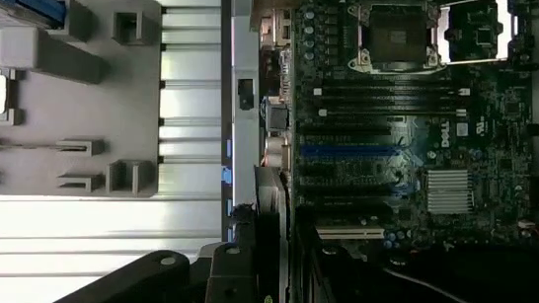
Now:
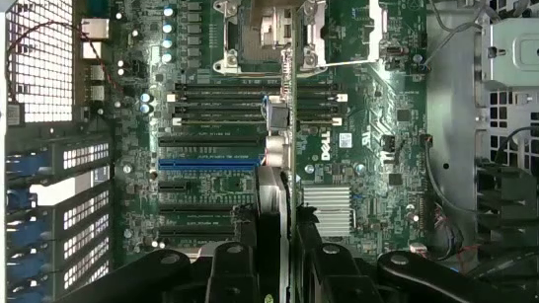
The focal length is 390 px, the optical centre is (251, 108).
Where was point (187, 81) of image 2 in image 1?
[324, 77]
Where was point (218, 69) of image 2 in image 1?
[352, 66]
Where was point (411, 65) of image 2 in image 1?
[519, 63]
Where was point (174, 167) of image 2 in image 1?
[314, 153]
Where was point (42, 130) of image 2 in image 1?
hidden
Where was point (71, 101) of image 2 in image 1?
hidden
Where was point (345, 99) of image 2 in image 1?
[467, 93]
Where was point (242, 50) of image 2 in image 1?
[373, 50]
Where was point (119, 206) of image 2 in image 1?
hidden
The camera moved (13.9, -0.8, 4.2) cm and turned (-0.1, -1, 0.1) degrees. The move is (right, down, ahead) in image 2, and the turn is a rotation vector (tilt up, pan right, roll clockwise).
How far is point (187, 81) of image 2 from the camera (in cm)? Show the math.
Same point in image 1: (324, 77)
Lens distortion: small
Corrected for the turn = (324, 77) rotated by (0.1, 1, -0.1) degrees = (331, 76)
Parallax in x = 331 - 187 = 144 px
Pixels from centre = 331 - 251 = 80 px
Depth = (focal length × move right - pixels from centre × move ahead) / parallax = (390 × 13.9 - 80 × 4.2) / 144 = (5421 - 336) / 144 = 5085 / 144 = 35.3 cm
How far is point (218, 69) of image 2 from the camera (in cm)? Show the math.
Same point in image 1: (352, 66)
Lens distortion: small
Corrected for the turn = (352, 66) rotated by (0.1, 1, -0.1) degrees = (359, 65)
Parallax in x = 359 - 218 = 141 px
Pixels from centre = 359 - 251 = 108 px
Depth = (focal length × move right - pixels from centre × move ahead) / parallax = (390 × 13.9 - 108 × 4.2) / 141 = (5421 - 453.6) / 141 = 4967.4 / 141 = 35.2 cm
